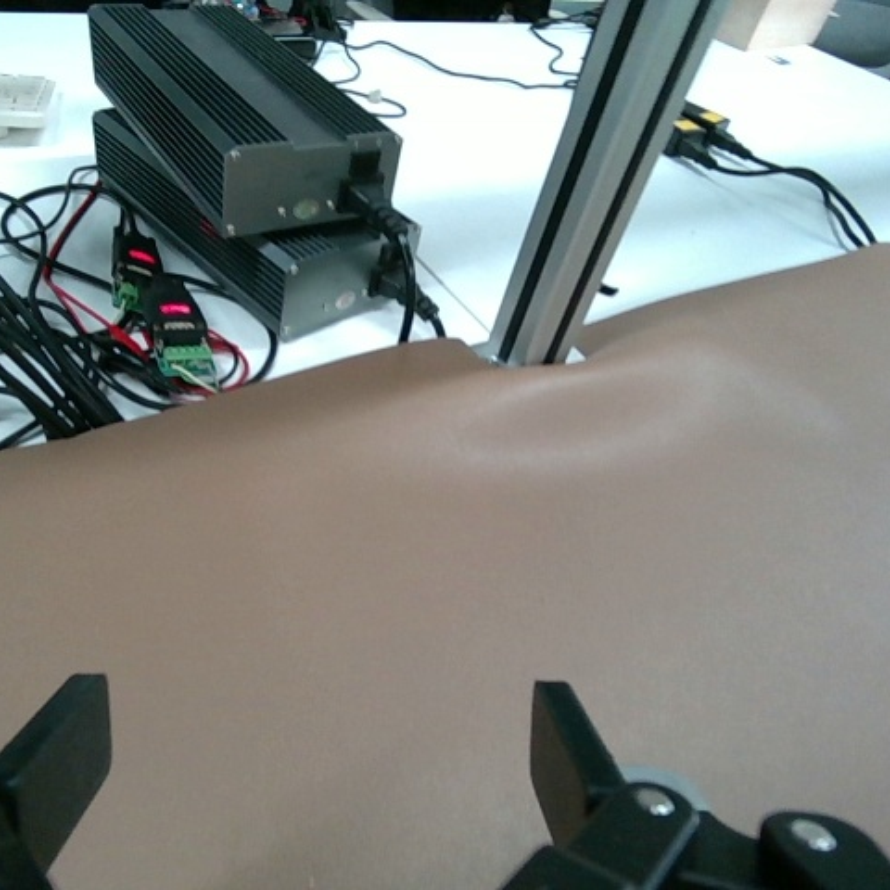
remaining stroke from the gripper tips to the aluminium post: 23.3 centimeters.
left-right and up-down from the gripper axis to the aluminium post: 12.4 centimeters to the right and 18.3 centimeters up.
